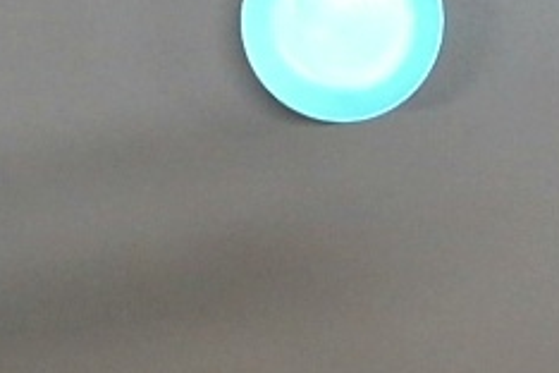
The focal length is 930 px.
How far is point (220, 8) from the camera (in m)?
0.592
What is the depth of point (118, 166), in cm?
60.4
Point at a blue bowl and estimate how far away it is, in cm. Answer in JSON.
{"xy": [340, 1], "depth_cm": 58.4}
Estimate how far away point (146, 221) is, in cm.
60.8
